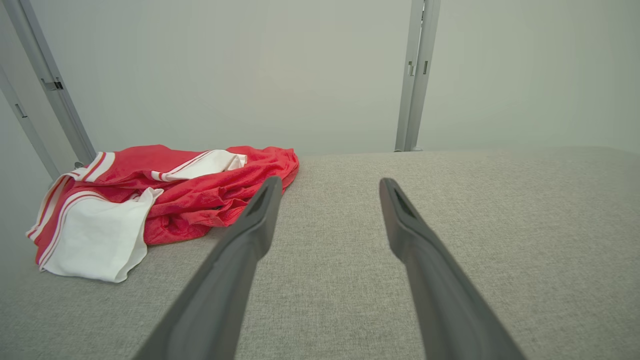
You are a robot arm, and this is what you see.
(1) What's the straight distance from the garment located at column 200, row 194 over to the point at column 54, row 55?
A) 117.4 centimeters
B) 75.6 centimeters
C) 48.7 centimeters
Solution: B)
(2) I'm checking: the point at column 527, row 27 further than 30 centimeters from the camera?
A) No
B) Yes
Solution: B)
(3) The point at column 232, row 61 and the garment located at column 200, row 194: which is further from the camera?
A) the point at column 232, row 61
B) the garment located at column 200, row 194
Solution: A)
